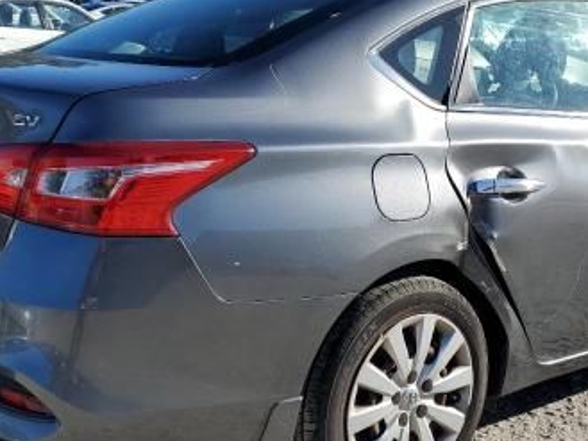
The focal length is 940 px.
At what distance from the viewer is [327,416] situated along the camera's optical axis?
8.52 ft

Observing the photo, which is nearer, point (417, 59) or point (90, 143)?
point (90, 143)

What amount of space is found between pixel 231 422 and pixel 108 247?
59 cm

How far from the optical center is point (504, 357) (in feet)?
9.88

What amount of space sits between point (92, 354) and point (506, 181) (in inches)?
52.8

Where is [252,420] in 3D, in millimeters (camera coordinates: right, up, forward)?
(-106, -527, 2507)

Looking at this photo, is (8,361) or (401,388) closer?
(8,361)

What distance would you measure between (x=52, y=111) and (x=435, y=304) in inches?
47.1

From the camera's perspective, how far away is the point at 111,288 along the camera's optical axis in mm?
2258

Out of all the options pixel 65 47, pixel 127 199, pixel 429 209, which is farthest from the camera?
pixel 65 47

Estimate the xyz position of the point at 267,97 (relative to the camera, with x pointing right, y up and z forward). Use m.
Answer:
(-0.07, 0.33, 2.50)

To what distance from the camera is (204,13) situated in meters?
3.25

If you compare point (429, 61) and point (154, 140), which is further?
point (429, 61)

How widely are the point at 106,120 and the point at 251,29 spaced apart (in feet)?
2.49

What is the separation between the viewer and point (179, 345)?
2.35 m

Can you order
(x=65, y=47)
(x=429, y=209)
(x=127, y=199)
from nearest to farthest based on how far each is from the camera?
(x=127, y=199)
(x=429, y=209)
(x=65, y=47)

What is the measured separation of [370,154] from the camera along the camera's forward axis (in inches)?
102

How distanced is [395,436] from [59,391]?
1.00 meters

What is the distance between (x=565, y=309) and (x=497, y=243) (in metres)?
0.46

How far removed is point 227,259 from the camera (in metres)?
2.35

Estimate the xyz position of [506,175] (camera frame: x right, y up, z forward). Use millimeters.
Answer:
(657, 138, 2858)

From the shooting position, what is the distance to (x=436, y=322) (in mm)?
2775

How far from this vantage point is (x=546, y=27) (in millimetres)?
3226
